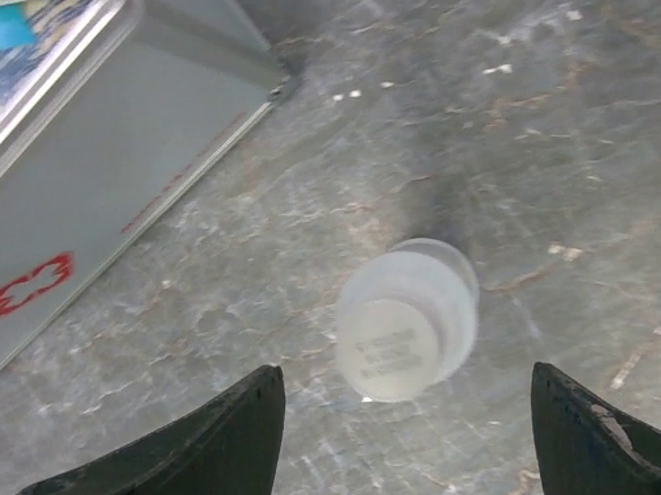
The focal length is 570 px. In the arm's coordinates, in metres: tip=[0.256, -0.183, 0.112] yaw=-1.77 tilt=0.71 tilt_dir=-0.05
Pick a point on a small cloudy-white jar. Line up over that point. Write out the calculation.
Small cloudy-white jar: at (406, 321)
Spot straight below the gripper: (405, 377)
Error right in the picture ≈ 0.000 m
Error up in the picture ≈ 0.015 m
Picture right, in the arm's axes = (cos(yaw), sin(yaw)) = (cos(-1.77), sin(-1.77)) = (-0.198, -0.980)
Picture up, in the arm's axes = (-sin(yaw), cos(yaw)) = (0.980, -0.198)
Move = error right · picture right + error up · picture up = 0.000 · (-0.198, -0.980) + 0.015 · (0.980, -0.198) = (0.015, -0.003) m
Target = tip + move = (0.256, -0.183) + (0.015, -0.003) = (0.271, -0.186) m
Distance to move = √(0.015² + (-0.003)²) = 0.015 m
Lined up already (within 0.02 m)? 0.015 < 0.02, so yes
